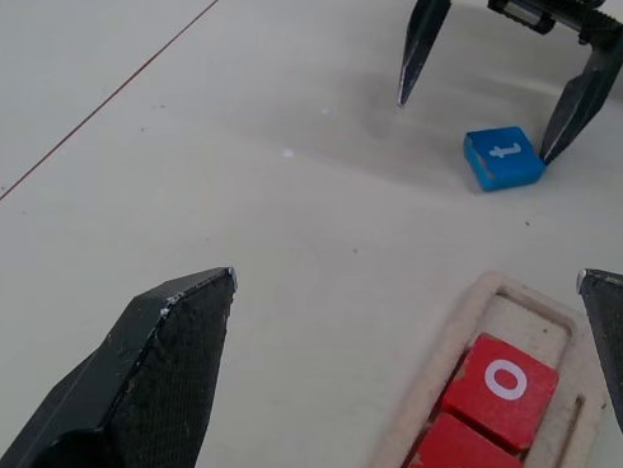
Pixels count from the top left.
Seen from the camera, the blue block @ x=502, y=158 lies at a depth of 23 centimetres.
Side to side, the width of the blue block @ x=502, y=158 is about 3 centimetres.
